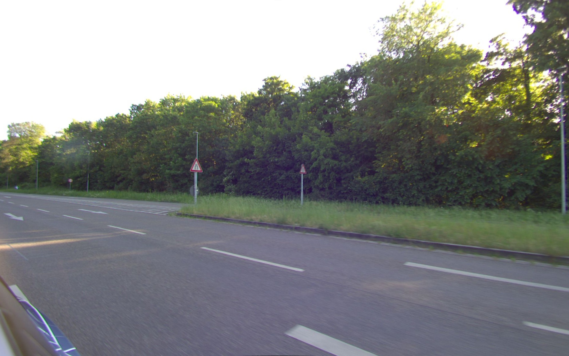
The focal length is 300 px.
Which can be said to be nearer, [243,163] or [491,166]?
[491,166]

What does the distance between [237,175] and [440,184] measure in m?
25.2

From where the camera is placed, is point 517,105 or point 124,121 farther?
point 124,121

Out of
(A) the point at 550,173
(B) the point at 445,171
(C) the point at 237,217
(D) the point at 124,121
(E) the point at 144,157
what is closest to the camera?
(C) the point at 237,217

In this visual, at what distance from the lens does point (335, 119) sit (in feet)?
105

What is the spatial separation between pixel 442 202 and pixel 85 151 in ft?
217

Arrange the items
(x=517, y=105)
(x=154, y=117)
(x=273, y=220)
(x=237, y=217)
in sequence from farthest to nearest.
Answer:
(x=154, y=117), (x=517, y=105), (x=237, y=217), (x=273, y=220)

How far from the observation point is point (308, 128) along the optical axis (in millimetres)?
29917

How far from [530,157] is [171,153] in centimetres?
3945

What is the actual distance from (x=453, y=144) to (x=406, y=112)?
4.58 metres

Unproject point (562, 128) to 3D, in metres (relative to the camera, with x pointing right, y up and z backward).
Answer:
(20.03, 3.32, -21.00)

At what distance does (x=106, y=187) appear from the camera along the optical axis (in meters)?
58.2

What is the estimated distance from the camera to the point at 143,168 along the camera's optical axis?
4617cm

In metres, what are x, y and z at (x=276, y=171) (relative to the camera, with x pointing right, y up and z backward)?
(-0.32, 0.56, -30.63)

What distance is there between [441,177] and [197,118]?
32.0m

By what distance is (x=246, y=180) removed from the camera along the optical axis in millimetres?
33833

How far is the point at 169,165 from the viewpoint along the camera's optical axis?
42.6 meters

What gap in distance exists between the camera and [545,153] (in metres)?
19.4

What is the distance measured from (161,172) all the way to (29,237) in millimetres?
36450

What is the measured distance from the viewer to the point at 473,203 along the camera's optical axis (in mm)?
20933

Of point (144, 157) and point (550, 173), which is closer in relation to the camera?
point (550, 173)

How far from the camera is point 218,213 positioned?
13.0 metres

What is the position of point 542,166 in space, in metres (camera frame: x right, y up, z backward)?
(15.84, 0.64, -17.85)
